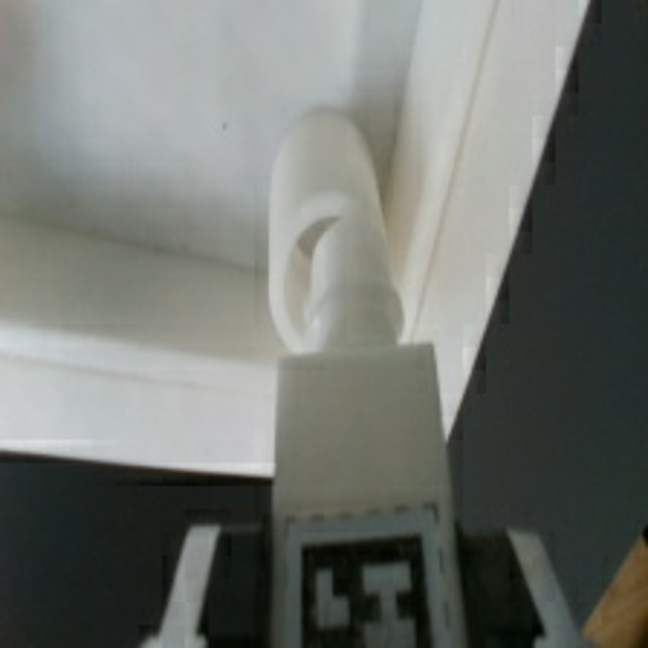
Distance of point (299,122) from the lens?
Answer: The camera is 0.131 m from point (299,122).
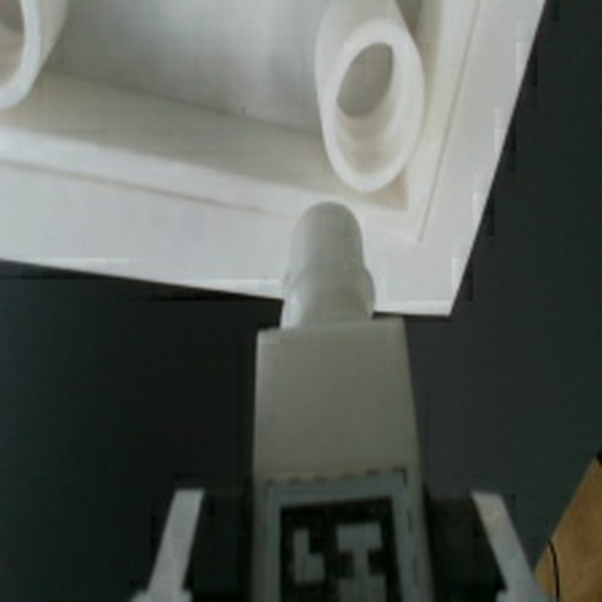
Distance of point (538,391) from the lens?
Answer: The camera is 0.238 m from point (538,391).
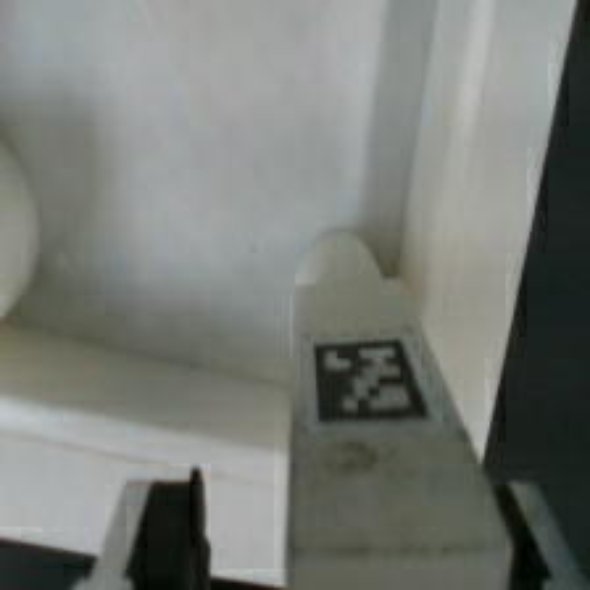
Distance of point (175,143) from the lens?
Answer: The camera is 0.131 m from point (175,143).
